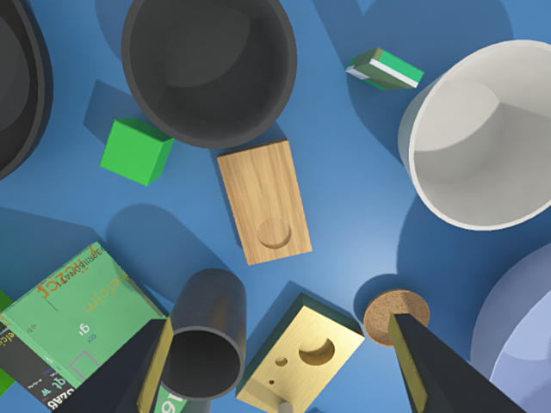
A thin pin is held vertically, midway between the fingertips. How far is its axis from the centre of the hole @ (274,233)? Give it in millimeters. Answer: 37
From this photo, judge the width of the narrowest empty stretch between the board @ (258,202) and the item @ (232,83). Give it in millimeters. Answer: 11
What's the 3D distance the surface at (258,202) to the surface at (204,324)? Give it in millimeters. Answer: 94
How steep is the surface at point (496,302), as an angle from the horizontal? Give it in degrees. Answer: 65
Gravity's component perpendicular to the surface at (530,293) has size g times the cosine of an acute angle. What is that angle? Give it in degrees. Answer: 84
